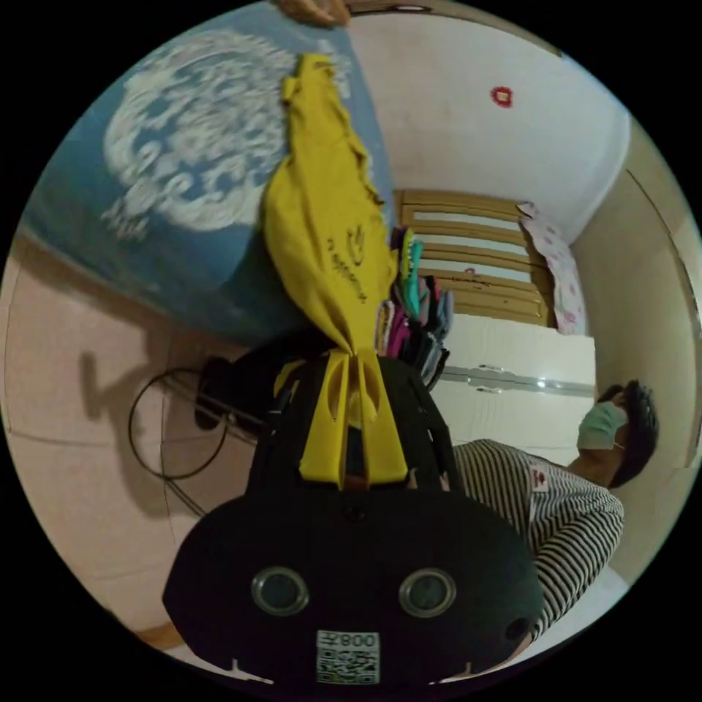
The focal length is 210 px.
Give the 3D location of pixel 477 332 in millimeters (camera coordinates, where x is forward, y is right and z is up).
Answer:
(2105, 1391, 275)

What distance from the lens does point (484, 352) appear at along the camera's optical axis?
203.6cm

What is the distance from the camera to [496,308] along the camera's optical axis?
213.2 cm

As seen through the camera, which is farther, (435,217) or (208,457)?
(435,217)

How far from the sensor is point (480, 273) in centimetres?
229.4

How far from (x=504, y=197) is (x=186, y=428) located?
15.405ft

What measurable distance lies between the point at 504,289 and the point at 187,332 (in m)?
3.11

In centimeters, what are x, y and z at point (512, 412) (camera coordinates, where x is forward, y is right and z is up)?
(181.9, 173.0, -61.7)

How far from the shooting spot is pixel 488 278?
2.24m

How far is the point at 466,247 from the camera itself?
2408mm

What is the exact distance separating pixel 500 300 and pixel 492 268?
0.49 meters

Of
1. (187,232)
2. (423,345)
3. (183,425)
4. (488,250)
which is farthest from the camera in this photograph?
(488,250)

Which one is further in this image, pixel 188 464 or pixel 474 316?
pixel 474 316

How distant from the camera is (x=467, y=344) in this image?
6.900 ft

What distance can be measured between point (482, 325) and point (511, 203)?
2.44 meters

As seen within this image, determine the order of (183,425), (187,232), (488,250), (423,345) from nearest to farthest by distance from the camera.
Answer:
(187,232)
(183,425)
(423,345)
(488,250)

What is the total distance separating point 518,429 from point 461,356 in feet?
3.50

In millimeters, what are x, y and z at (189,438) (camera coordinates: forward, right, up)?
(793, -837, -414)

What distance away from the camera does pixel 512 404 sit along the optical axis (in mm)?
1838

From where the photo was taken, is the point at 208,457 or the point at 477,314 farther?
the point at 477,314

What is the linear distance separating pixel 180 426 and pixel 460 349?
246.4 cm

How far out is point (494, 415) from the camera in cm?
187.4

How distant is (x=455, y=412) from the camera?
6.577 ft
